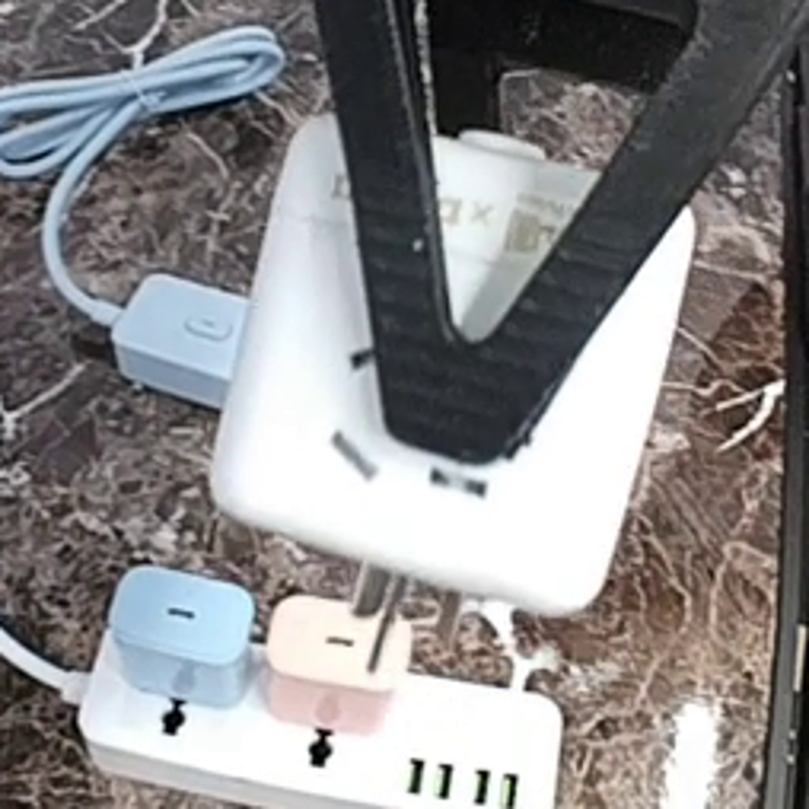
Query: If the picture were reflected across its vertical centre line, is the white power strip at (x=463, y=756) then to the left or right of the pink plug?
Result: left
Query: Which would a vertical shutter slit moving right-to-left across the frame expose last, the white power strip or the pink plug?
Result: the pink plug
